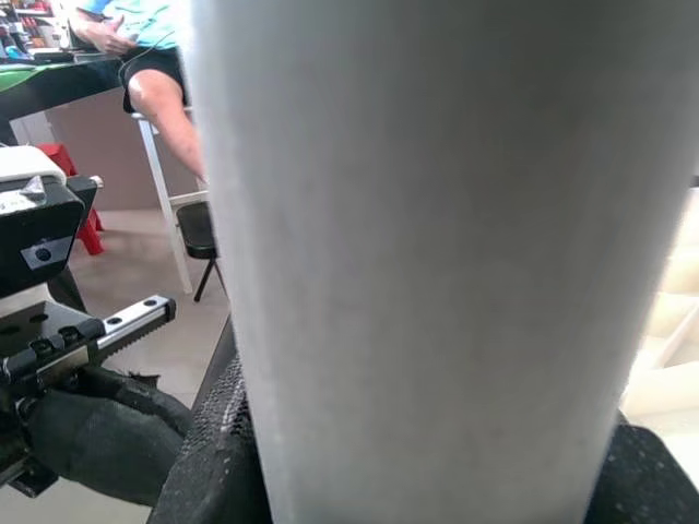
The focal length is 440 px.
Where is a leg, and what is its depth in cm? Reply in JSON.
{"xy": [437, 251], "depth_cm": 4.7}
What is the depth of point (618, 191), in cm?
4.5
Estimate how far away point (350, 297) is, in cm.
5.1
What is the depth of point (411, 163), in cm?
4.4
